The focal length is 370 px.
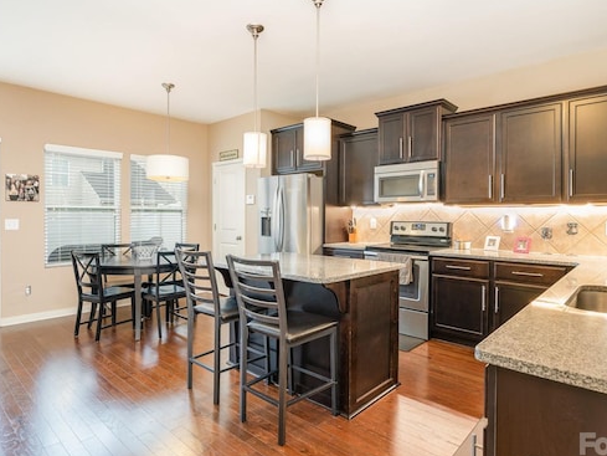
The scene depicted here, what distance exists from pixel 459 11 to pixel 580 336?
104 inches

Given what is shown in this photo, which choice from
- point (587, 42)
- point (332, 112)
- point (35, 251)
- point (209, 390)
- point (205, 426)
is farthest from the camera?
point (332, 112)

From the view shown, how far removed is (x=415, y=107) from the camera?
13.3 ft

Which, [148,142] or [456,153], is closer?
[456,153]

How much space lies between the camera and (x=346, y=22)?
2996 mm

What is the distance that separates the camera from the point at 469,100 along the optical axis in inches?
164

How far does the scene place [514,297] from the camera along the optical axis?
3.24 meters

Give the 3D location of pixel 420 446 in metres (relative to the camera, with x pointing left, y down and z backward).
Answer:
(-0.65, 1.22, -2.03)

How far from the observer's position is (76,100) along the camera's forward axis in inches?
192

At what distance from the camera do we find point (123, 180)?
5.30 meters

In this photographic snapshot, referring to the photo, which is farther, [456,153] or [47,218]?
[47,218]

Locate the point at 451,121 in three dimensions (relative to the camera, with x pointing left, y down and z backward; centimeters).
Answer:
(-155, -111, -392)

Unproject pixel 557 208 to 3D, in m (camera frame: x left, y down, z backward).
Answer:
(-2.45, -0.19, -3.57)

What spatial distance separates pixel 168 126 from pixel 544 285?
207 inches

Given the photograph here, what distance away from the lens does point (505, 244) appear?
12.6ft

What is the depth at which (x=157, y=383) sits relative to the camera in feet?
9.31

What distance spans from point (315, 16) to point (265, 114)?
2.56 metres

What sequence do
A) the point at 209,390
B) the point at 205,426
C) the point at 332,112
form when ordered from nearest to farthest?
the point at 205,426 → the point at 209,390 → the point at 332,112

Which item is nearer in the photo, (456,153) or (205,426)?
(205,426)

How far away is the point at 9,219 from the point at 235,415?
12.6 ft

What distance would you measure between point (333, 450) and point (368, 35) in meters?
3.09

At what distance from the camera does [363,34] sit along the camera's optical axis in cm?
318

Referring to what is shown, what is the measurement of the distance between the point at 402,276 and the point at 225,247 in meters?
3.10
